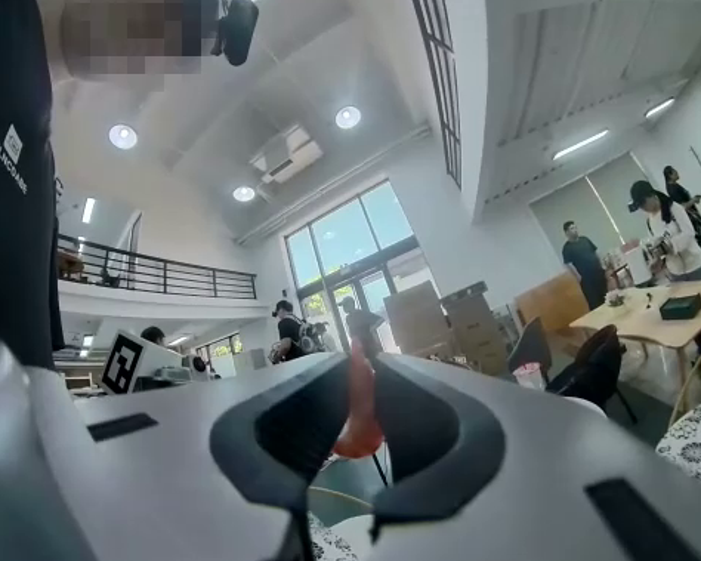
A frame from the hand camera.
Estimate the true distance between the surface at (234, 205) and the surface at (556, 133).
about 7.64 meters
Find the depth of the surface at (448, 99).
about 2.15 meters
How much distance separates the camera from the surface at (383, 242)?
about 5.15 meters
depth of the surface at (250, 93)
about 3.30 meters
